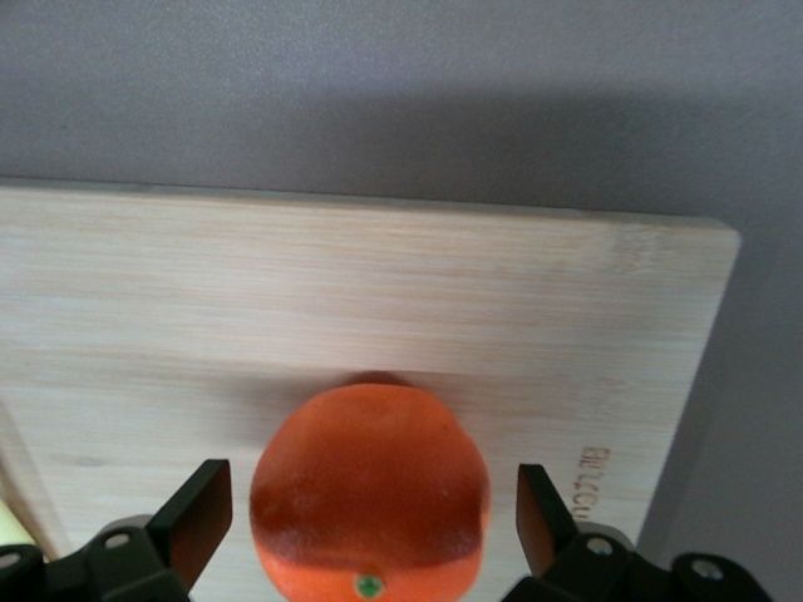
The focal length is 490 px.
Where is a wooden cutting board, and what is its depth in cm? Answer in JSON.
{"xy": [171, 320], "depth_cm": 16.5}
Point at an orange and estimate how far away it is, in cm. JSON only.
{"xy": [369, 488], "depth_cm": 12.7}
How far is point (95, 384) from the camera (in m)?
0.18
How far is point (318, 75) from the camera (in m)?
0.14
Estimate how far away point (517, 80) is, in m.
0.14
